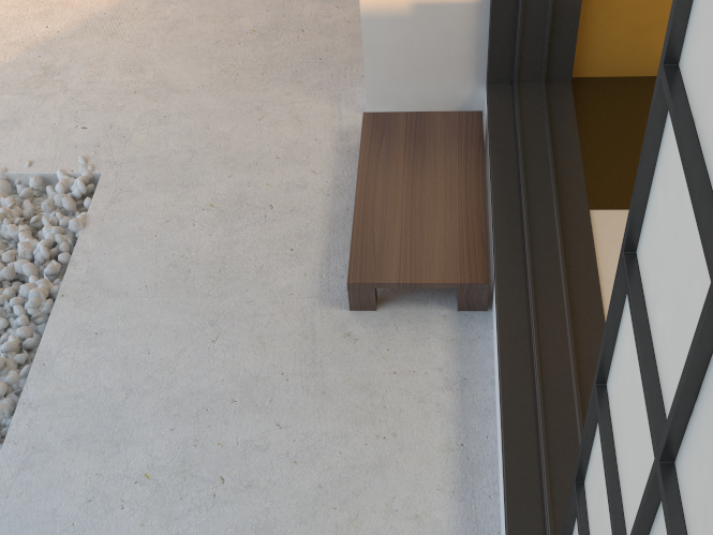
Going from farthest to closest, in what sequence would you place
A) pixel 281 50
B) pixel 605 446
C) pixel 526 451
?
pixel 281 50
pixel 526 451
pixel 605 446

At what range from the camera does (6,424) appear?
228 centimetres

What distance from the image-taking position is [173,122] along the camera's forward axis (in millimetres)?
3037

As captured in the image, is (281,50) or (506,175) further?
(281,50)

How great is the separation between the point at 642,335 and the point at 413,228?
4.68 ft

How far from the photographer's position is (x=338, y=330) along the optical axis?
93.3 inches

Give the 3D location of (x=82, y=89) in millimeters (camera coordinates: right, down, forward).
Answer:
(-901, -580, 3198)

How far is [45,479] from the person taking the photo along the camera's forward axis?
2104mm

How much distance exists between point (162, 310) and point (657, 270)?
165 centimetres

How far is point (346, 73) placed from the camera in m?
3.17

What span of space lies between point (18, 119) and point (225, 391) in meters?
1.37

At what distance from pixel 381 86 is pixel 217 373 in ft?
3.58

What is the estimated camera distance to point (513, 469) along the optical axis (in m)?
1.89

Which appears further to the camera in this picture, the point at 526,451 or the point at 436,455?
the point at 436,455

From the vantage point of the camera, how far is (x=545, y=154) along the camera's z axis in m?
2.57

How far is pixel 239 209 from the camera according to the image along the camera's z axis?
2.72 m

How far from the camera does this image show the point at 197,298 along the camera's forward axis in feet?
8.14

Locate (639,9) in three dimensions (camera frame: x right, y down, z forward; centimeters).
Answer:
(78, -71, 269)

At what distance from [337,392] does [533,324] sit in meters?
0.49

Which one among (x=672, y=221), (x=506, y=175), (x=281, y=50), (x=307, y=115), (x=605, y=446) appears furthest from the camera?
(x=281, y=50)

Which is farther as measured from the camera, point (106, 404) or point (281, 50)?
point (281, 50)

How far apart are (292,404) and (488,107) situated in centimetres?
109

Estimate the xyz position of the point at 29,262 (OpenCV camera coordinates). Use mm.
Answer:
(-893, -13, 2614)
